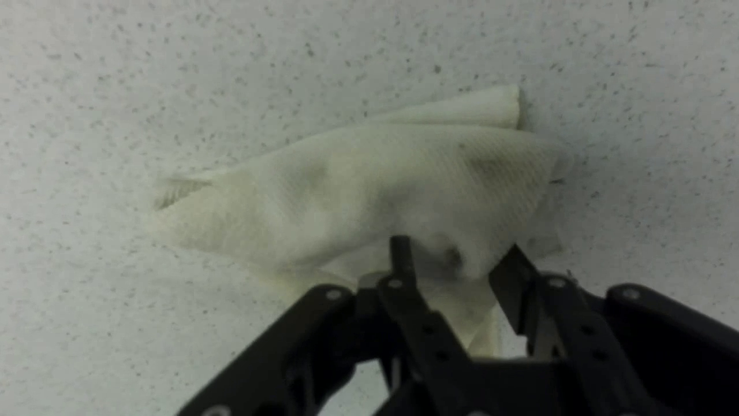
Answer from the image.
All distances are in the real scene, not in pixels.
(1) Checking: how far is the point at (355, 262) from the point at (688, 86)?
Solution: 15.7 centimetres
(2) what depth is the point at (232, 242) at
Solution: 15.9 centimetres
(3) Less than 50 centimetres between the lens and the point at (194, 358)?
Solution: Yes
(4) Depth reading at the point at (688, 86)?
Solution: 17.6 centimetres
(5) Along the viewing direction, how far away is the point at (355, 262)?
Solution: 18.0 centimetres
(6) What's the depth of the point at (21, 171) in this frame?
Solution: 17.6 centimetres
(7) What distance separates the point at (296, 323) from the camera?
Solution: 10.7 centimetres
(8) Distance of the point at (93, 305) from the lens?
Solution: 21.7 centimetres
